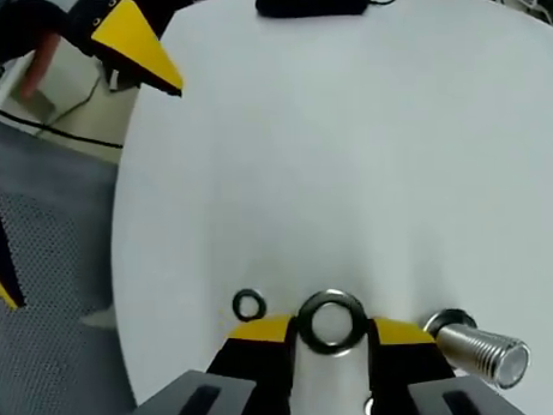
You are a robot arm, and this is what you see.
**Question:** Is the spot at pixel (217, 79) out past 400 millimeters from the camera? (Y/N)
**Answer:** N

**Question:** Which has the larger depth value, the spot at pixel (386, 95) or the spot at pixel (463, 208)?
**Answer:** the spot at pixel (386, 95)

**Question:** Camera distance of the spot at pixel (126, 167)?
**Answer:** 178 millimeters

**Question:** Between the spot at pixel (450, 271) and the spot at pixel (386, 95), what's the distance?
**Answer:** 123 millimeters

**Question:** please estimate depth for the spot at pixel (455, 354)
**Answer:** 71 millimeters

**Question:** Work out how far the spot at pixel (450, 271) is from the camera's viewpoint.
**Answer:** 114 millimeters

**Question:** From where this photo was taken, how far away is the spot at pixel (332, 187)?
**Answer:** 140 millimeters

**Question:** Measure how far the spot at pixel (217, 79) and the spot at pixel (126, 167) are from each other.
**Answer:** 100 millimeters

